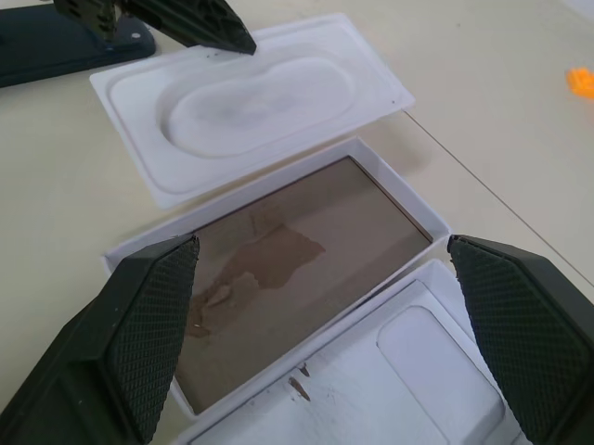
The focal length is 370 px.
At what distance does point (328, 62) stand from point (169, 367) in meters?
0.219

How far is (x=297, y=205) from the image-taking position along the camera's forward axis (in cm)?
23.4

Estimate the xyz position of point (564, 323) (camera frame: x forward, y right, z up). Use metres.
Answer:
(0.060, 0.045, -0.017)

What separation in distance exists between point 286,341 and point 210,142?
115 mm

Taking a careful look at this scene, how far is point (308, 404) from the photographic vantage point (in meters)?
0.172

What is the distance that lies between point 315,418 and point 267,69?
7.76 inches

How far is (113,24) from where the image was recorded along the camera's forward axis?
0.628ft

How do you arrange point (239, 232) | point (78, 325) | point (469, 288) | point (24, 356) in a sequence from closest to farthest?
point (78, 325)
point (469, 288)
point (24, 356)
point (239, 232)

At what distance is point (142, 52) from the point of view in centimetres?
29.1

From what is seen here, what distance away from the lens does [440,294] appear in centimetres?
21.4

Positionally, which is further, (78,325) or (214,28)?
(214,28)

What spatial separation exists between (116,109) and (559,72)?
1.392 feet

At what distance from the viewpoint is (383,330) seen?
0.647 feet

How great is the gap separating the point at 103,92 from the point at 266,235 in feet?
0.387

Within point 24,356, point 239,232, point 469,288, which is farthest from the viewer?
point 239,232

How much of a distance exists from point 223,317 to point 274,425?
0.056m

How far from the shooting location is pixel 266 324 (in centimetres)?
18.9

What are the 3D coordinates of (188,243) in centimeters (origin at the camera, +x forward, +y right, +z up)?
(9.4, -2.6, -0.6)

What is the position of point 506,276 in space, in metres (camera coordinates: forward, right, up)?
(0.075, 0.044, -0.011)

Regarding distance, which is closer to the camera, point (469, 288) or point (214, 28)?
point (469, 288)

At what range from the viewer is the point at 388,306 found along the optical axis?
206 millimetres

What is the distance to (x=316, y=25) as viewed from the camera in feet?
0.799

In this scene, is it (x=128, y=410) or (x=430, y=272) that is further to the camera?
(x=430, y=272)
